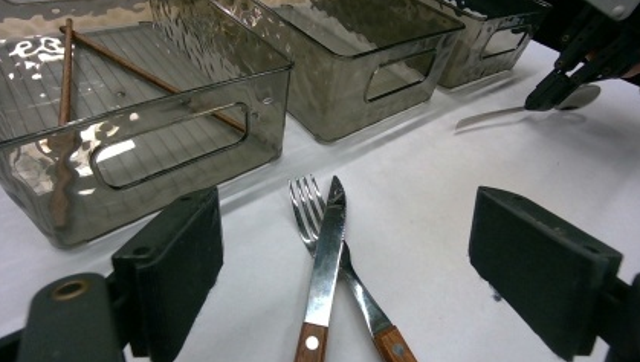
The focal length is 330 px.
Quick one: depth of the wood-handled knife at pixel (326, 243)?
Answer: I'd say 20.0 centimeters.
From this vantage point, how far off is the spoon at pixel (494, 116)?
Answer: 34.2 centimeters or so.
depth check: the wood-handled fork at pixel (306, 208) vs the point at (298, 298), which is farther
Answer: The wood-handled fork at pixel (306, 208) is the more distant one.
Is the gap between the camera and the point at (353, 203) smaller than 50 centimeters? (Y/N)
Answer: Y.
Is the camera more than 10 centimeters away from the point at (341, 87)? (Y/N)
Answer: Y.
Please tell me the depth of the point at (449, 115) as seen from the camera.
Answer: I'd say 33.1 centimeters.
